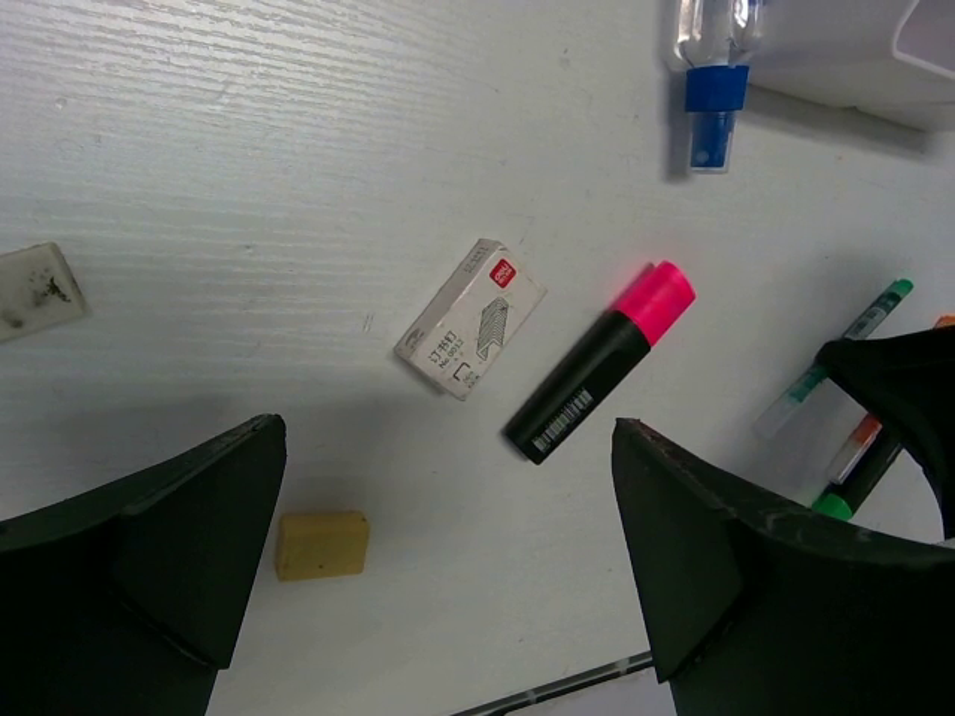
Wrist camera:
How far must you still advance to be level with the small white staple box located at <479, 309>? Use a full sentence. Only counting the approach direction, the small white staple box is forward of the fingertip plane by 0.070 m.
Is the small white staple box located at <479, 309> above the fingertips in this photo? Yep.
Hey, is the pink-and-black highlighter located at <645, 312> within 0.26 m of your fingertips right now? yep
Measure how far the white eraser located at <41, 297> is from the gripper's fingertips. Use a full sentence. Measured at the fingertips, my distance to the white eraser located at <41, 297> is 0.115 m.
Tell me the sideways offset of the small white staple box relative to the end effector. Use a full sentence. The lateral shift required before the jaws line up with the small white staple box is 0.010 m right.
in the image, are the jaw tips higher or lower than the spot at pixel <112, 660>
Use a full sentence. In the image, the jaw tips appear higher than the spot at pixel <112, 660>.
